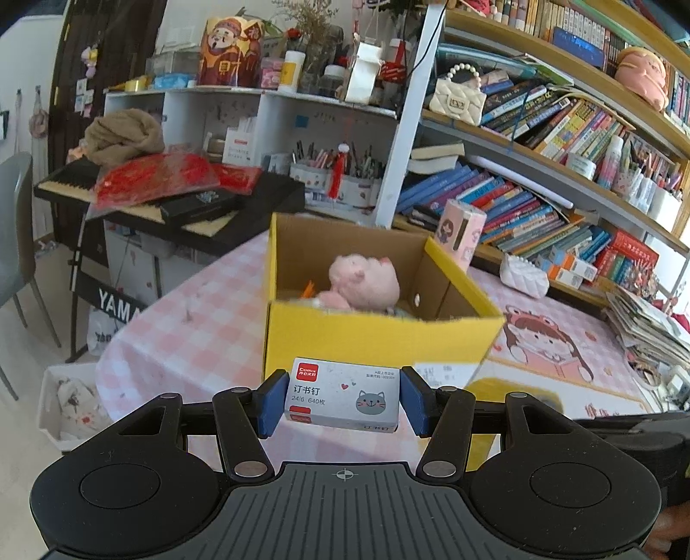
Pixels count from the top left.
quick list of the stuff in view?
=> small cat-print box, yellow box, pink plush, books, shelves, keyboard, chair, pens, white bag
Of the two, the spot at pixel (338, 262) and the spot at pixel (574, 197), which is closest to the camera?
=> spot at pixel (338, 262)
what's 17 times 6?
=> 17 times 6 is 102.
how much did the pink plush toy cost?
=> Can't tell the price of the plush from a photo.
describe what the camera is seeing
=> A black gripper holds a small box with a cat face on it in front of an open yellow box on a checked tablecloth, with crowded bookshelves and a keyboard behind.
